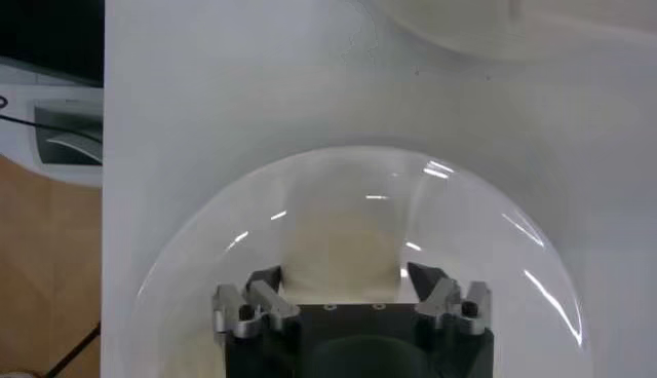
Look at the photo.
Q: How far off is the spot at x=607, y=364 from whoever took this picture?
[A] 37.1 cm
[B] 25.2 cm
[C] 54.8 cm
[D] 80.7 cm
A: B
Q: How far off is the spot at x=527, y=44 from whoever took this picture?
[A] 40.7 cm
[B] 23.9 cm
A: B
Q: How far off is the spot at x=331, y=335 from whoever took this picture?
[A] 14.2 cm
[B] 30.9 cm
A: A
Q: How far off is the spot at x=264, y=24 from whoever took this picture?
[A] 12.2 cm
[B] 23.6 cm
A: B
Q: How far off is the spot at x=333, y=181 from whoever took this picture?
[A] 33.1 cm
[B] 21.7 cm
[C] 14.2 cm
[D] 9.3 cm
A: B
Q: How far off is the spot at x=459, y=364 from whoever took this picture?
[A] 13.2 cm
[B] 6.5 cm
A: A
